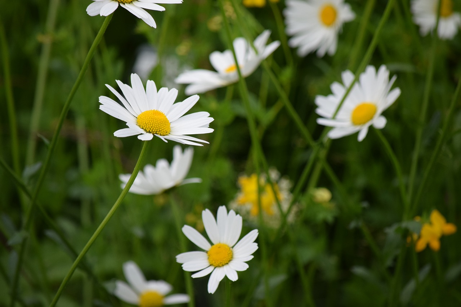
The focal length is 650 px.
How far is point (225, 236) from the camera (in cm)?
26.7
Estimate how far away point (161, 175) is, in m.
0.32
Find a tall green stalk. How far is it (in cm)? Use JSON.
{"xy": [102, 223], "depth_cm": 23.9}
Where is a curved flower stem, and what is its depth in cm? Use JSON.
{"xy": [397, 171], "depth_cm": 30.8}
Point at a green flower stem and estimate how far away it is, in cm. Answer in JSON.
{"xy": [423, 112], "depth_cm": 33.4}
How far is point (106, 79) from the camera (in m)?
0.41
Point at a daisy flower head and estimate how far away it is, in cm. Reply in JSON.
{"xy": [155, 113], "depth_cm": 25.4}
